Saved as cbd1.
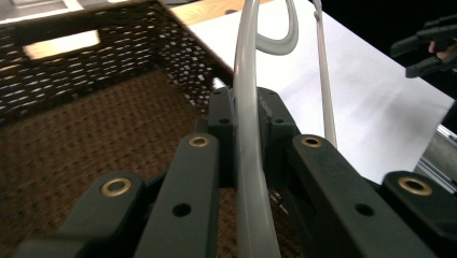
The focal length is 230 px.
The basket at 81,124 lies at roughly 31.4cm from the camera.
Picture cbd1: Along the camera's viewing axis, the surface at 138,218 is 6.1cm out.
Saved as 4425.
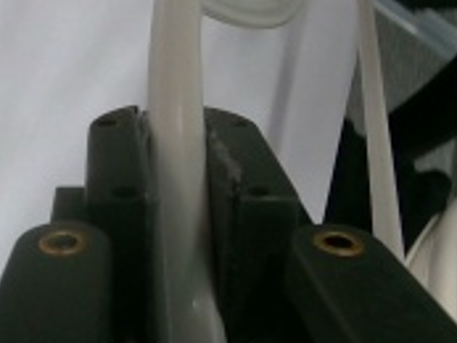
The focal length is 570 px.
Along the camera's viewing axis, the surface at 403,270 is 7.9cm out.
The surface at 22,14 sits 28.7cm from the camera.
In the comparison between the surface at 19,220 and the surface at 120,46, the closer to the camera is the surface at 19,220.
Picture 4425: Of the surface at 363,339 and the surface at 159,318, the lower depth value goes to the surface at 363,339.
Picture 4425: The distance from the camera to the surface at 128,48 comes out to 31.5cm.
